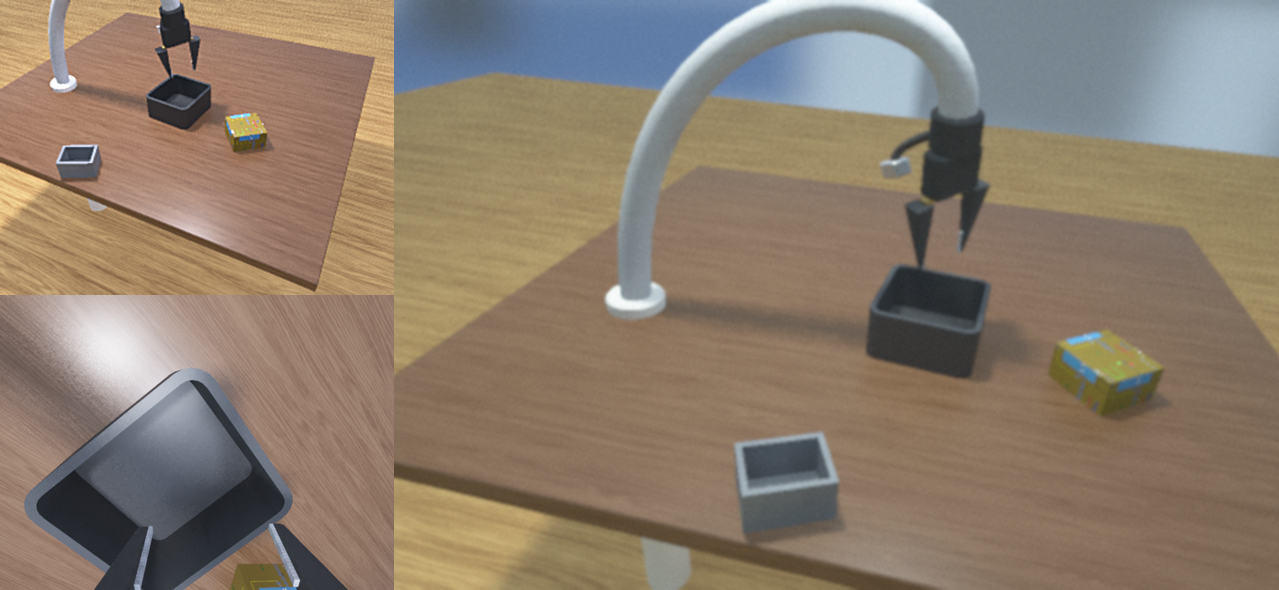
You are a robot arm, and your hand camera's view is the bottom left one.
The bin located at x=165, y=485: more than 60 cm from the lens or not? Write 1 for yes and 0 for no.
0

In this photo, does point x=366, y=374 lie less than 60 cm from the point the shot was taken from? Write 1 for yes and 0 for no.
1

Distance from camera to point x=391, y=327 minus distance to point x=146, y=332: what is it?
3.6 cm

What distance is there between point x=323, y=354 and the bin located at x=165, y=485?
23.0 cm

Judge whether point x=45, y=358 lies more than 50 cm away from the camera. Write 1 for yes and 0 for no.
0

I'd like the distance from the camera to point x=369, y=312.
23.0 cm

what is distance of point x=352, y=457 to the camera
28.3 cm

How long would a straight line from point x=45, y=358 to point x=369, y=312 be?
32.8 cm

